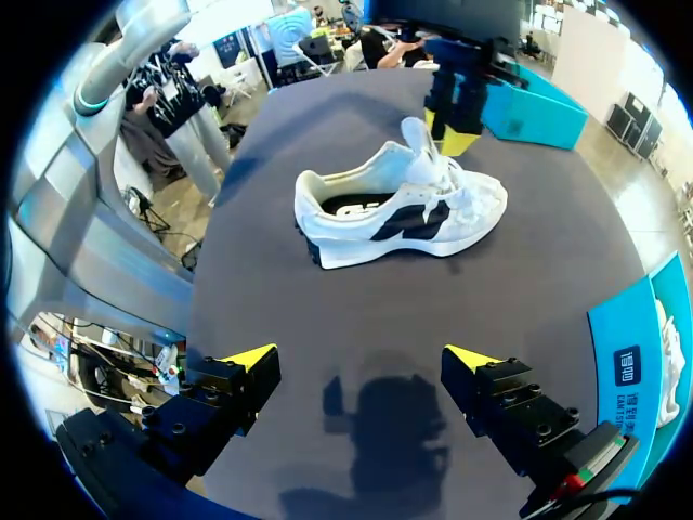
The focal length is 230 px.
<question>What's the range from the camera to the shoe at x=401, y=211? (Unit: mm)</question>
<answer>About 233 mm</answer>
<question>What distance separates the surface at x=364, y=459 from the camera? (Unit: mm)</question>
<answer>About 194 mm</answer>
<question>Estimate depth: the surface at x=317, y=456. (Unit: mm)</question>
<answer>About 199 mm</answer>
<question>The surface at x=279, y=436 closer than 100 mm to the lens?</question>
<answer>No</answer>
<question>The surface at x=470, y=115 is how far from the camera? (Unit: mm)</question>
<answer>About 142 mm</answer>
